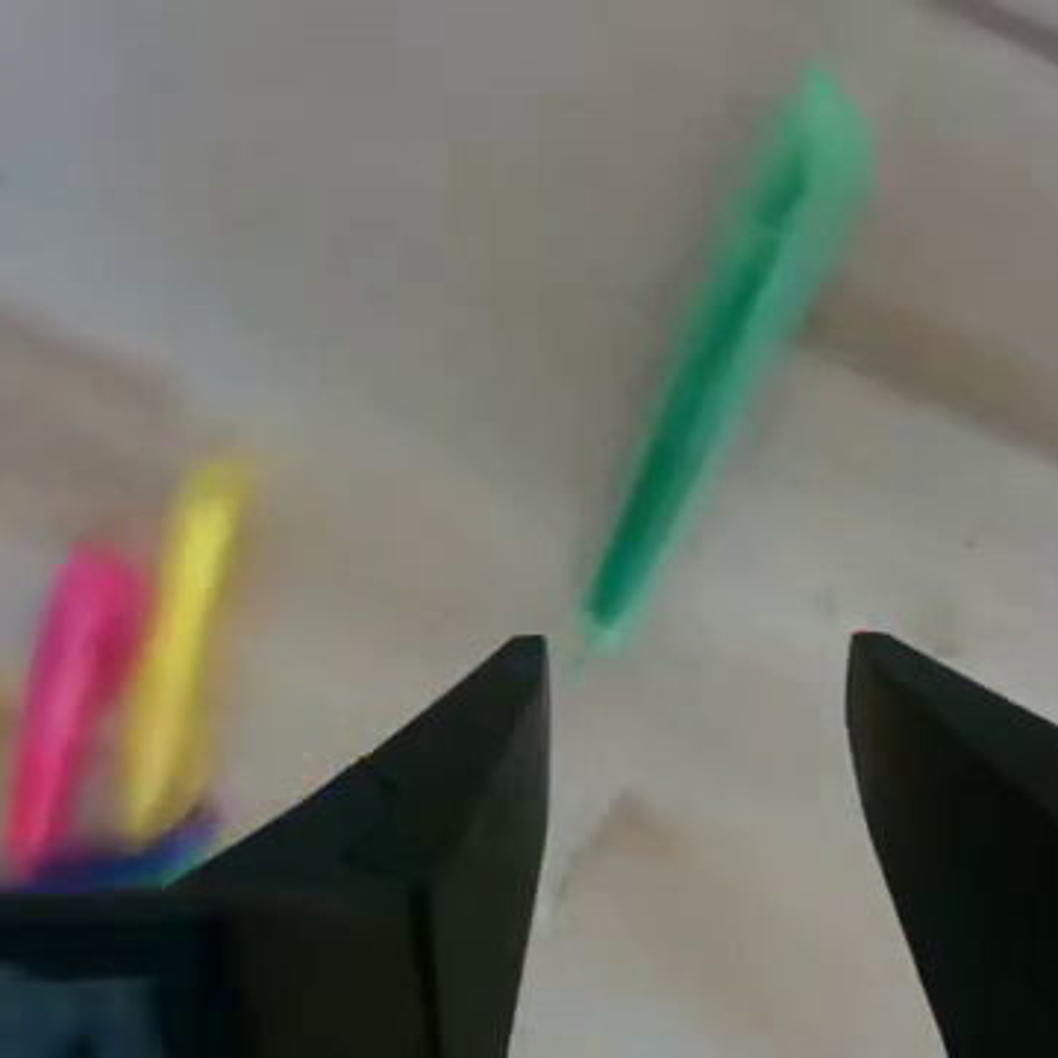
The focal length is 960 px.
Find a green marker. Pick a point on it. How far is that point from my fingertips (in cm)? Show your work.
Where the fingertips would meet: at (720, 686), depth ~ 10.9 cm
Green marker: at (797, 204), depth ~ 12.6 cm
Ahead = object depth - fingertip depth = 12.6 - 10.9 = 1.7 cm
Right of the fingertips ~ 1.2 cm
Down from the fingertips ~ -6.0 cm
Distance = sqrt(ahead**2 + right**2 + down**2) = sqrt(1.7**2 + 1.2**2 + (-6.0)**2) = 6.4 cm
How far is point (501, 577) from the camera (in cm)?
16.0
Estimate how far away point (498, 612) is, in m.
0.164
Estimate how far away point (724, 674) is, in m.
0.163
